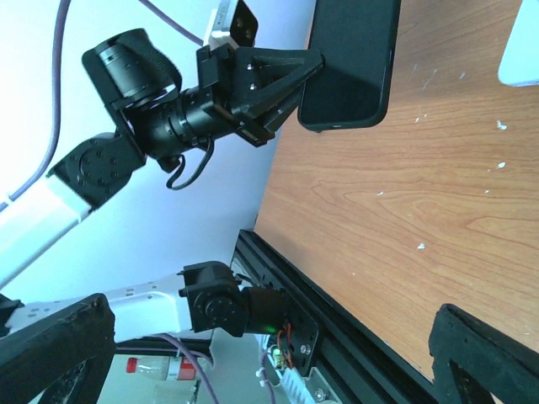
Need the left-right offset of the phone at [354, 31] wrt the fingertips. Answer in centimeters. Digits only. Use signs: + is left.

-6.7

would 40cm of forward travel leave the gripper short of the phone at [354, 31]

no

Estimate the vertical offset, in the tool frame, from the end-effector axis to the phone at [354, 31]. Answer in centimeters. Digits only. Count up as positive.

7.1

